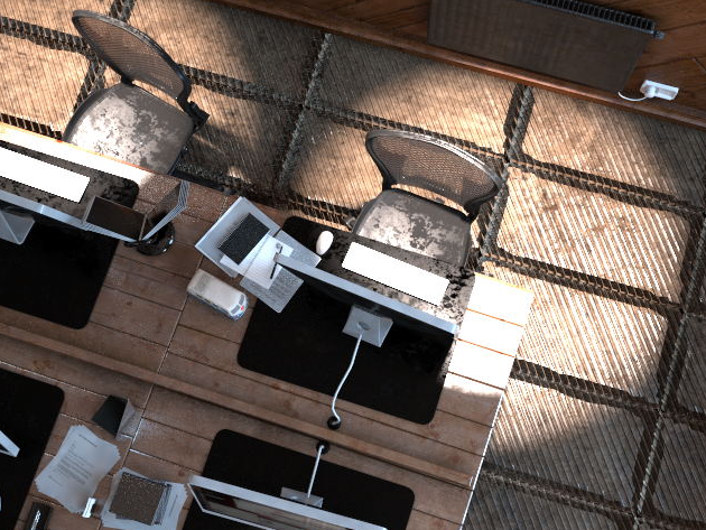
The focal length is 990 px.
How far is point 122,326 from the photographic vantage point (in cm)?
415

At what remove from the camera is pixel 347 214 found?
16.5 ft

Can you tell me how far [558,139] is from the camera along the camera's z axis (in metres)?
5.11

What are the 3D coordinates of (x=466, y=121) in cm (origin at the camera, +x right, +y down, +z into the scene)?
(58, -73, 515)

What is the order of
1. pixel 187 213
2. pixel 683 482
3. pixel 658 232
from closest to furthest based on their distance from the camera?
pixel 187 213 → pixel 683 482 → pixel 658 232

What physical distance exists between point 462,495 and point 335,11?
2618 millimetres

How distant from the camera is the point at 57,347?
13.3ft

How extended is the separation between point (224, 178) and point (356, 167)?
2.21ft

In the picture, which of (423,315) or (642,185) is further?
(642,185)

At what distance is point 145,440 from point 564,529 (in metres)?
1.99

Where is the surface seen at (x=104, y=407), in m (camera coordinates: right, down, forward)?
(-1.00, 0.58, 4.00)

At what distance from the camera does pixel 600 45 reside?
15.0ft

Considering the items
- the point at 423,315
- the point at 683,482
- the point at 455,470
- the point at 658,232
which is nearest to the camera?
the point at 423,315

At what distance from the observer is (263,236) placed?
4216 mm

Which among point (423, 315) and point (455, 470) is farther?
point (455, 470)

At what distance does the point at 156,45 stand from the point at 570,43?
1880 mm

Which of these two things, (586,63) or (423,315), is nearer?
(423,315)

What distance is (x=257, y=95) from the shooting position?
5232mm

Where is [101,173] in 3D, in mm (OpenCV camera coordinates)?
(-1081, -392, 4330)

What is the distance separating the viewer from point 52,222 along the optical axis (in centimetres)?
399

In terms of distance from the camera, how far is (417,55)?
5249 millimetres

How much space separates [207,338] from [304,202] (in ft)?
3.86

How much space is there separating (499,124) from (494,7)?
2.47 feet
